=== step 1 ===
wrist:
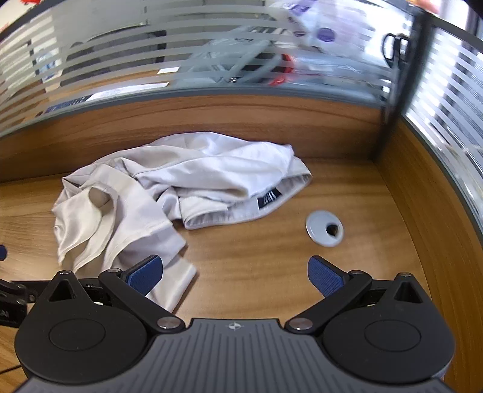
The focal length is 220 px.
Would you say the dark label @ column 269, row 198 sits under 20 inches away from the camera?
Yes
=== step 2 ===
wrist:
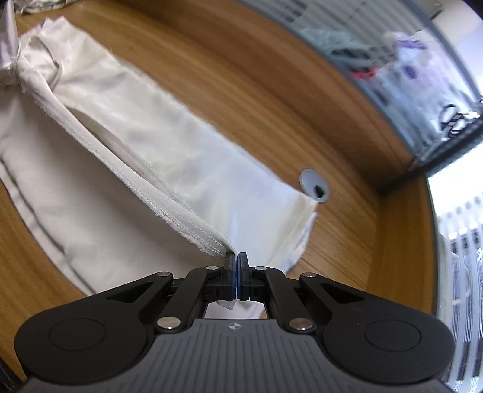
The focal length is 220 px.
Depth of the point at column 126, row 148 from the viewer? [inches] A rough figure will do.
8 inches
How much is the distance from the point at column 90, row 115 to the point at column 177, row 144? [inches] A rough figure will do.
4 inches
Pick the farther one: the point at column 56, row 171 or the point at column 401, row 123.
The point at column 401, row 123
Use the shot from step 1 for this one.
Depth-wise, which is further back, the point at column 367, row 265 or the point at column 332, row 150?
The point at column 332, row 150
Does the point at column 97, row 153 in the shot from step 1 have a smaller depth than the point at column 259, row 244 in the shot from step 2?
No
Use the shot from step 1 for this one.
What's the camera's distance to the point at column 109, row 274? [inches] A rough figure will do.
3 inches
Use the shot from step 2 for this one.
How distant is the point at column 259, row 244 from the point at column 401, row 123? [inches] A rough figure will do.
14 inches
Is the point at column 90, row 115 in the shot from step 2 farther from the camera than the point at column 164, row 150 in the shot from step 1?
No
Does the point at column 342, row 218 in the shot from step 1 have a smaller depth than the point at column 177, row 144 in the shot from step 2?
No
